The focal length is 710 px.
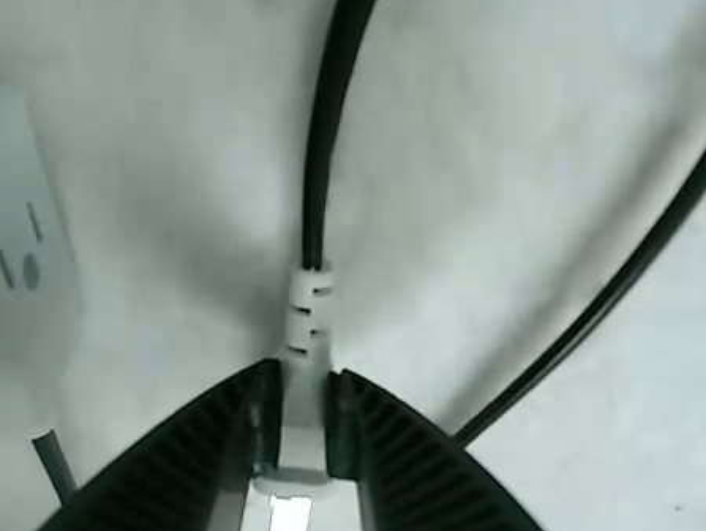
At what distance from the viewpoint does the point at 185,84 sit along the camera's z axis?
95 millimetres

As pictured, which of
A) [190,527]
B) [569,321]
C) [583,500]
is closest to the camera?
[190,527]

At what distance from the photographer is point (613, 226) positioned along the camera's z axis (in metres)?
0.102

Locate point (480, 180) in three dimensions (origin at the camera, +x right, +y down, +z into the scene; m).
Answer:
(0.018, -0.012, 0.100)

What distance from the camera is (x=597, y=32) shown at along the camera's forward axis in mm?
89

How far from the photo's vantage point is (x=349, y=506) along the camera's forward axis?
13.7 centimetres

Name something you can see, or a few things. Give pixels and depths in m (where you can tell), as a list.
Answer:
- small white two-prong plug [304, 321]: 0.110 m
- white outlet socket [0, 245]

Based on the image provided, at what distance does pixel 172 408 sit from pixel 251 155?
0.051 m

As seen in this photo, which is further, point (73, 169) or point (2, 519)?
point (2, 519)

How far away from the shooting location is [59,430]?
13.0 centimetres

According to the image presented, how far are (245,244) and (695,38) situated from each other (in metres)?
0.065

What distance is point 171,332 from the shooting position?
4.60 inches

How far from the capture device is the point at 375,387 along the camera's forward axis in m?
0.114

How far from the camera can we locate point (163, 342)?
0.387 feet

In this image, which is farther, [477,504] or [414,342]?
[414,342]

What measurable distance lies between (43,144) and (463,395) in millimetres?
76

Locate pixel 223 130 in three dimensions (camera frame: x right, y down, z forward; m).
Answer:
(-0.018, -0.018, 0.098)
